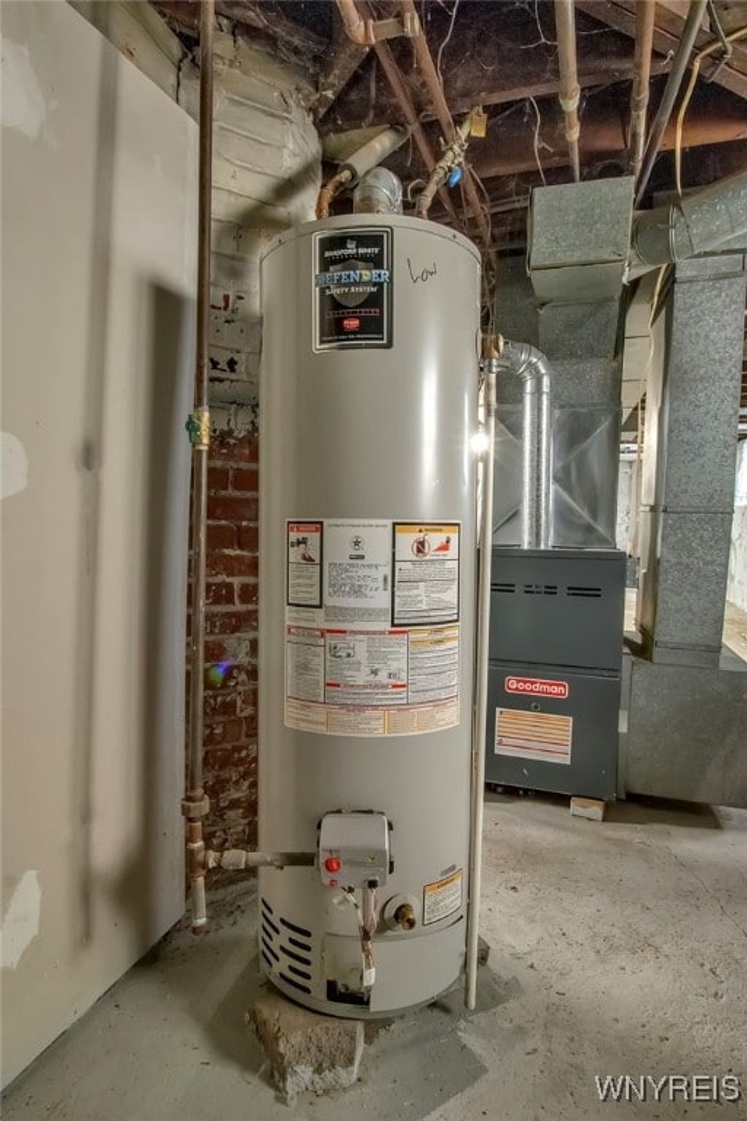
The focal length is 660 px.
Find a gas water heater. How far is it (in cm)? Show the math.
Location: (369, 610)
Edges: (364, 1013), (369, 219)
Apparent span = √((369 − 364)² + (1013 − 219)²) = 794 px
True span ≈ 137.2 cm
Distance = focal length × true span / apparent span = 660 × 137.2 / 794 = 114.0 cm
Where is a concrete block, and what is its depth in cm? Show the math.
Location: (307, 1045)
Edges: (250, 1010), (356, 1077)
Apparent span = √((356 − 250)² + (1077 − 1010)²) = 125 px
True span ≈ 21.2 cm
Distance = focal length × true span / apparent span = 660 × 21.2 / 125 = 111.9 cm
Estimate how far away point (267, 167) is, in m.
1.51
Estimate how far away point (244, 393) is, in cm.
149.5
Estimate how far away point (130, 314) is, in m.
1.23
